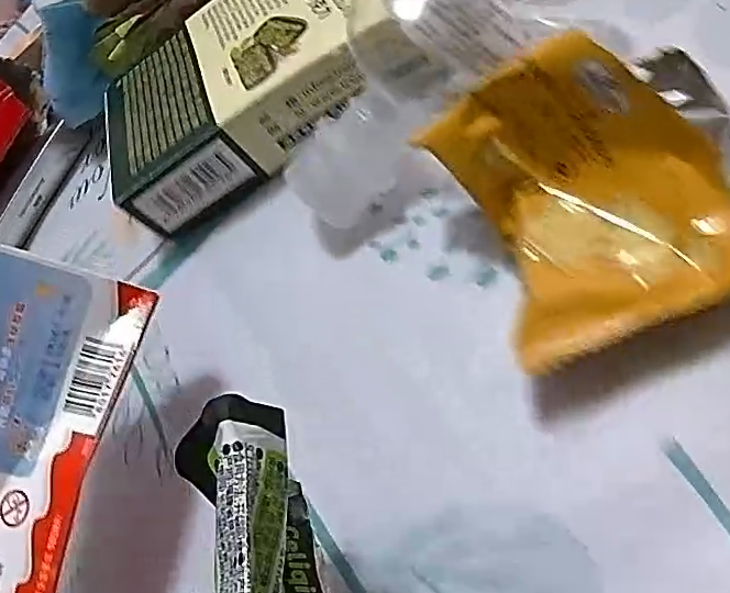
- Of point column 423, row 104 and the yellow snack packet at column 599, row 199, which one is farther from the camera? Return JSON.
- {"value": "point column 423, row 104"}
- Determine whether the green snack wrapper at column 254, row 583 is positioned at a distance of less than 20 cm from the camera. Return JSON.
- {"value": true}
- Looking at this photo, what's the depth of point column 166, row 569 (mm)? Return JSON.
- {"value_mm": 180}
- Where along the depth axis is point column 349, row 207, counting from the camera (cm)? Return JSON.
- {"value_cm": 19.9}
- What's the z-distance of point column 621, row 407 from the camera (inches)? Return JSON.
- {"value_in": 5.8}
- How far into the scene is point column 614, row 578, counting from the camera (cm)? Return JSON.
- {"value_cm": 13.0}
